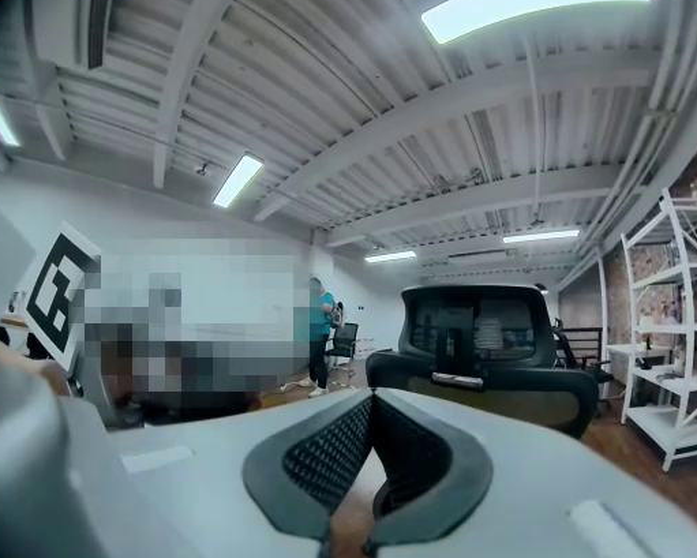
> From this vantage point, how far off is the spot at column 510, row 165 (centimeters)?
The camera is 197.4 cm from the spot at column 510, row 165.
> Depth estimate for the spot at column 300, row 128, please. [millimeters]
The camera is 2006 mm from the spot at column 300, row 128.
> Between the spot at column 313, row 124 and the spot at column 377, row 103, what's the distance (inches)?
roughly 28.6 in
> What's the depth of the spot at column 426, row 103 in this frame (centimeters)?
The depth is 137.6 cm.
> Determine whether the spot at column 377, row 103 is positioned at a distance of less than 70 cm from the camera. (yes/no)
no
